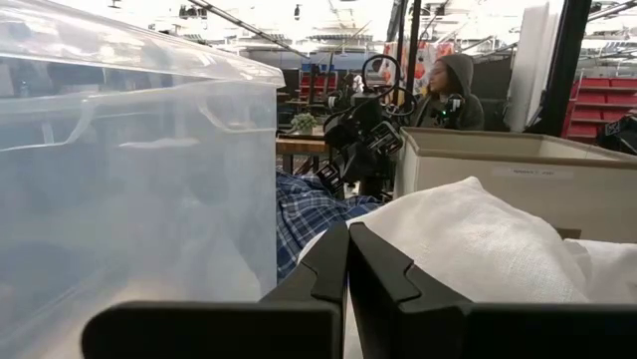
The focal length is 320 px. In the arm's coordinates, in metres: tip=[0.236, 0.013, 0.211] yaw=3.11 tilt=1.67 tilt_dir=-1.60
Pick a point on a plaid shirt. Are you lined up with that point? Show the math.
Plaid shirt: at (311, 209)
Where the gripper would land, going straight down: (344, 356)
Offset right in the image ~ -0.026 m
Offset up in the image ~ 0.372 m
Image right, in the arm's axes = (cos(yaw), sin(yaw)) = (cos(3.11), sin(3.11)) = (-1.000, 0.032)
Image up, in the arm's axes = (-sin(yaw), cos(yaw)) = (-0.032, -1.000)
Move = offset right * image right + offset up * image up = -0.026 * (-1.000, 0.032) + 0.372 * (-0.032, -1.000) = (0.014, -0.373) m
Goal = tip + move = (0.236, 0.013) + (0.014, -0.373) = (0.250, -0.360) m
Length of the move = sqrt(0.014**2 + (-0.373)**2) = 0.373 m
Lined up (within 0.02 m)? 0.373 >= 0.02, so no
